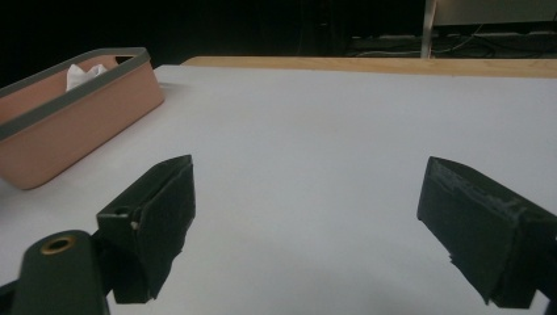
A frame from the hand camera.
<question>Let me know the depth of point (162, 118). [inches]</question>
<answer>approx. 18in</answer>
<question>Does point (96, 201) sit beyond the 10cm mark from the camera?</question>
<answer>yep</answer>
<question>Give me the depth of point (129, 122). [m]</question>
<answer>approx. 0.45m</answer>
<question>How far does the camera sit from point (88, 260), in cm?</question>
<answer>approx. 5cm</answer>
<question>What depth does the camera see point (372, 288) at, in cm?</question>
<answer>approx. 19cm</answer>
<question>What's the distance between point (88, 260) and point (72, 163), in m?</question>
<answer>approx. 0.42m</answer>
